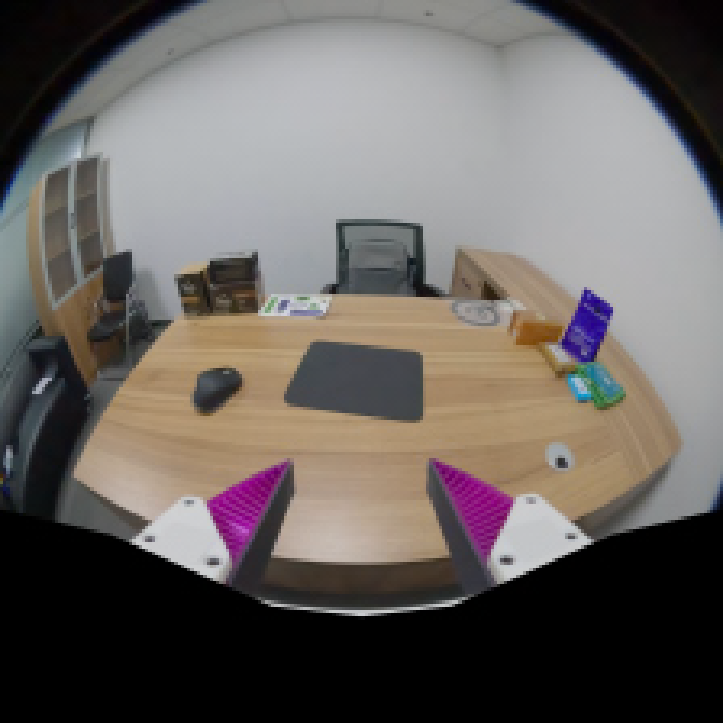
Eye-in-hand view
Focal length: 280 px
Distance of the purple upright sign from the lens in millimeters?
608
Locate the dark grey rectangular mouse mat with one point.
(356, 379)
